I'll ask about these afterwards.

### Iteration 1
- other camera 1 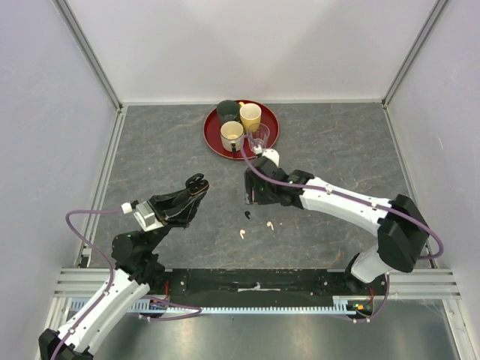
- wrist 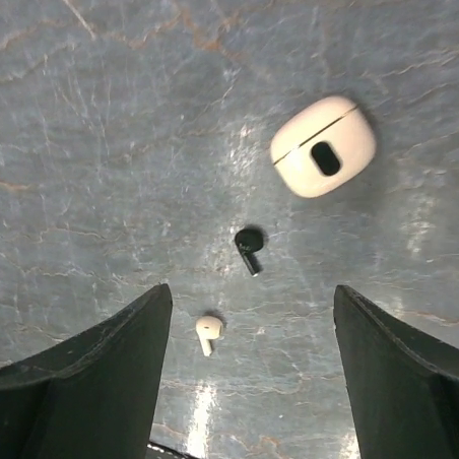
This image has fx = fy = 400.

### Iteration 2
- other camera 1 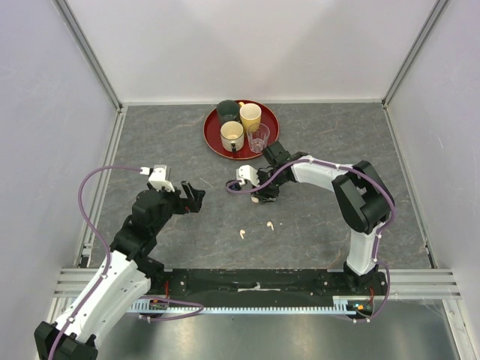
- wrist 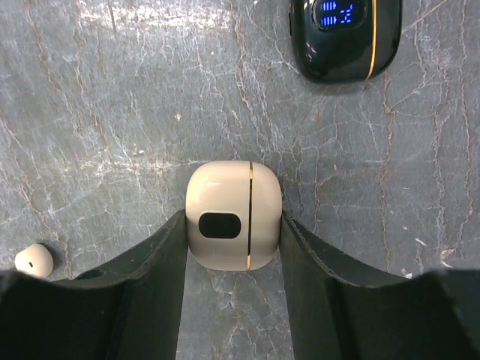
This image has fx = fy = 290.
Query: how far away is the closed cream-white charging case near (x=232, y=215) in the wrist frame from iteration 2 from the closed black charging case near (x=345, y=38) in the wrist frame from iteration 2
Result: approximately 0.086 m
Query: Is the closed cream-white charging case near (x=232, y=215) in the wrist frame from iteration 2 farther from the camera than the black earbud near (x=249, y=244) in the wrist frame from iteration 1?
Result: no
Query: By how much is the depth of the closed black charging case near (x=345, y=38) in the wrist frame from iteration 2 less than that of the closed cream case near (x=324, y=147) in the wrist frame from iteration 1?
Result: 0.092 m
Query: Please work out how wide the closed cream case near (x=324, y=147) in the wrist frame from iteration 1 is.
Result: approximately 0.053 m
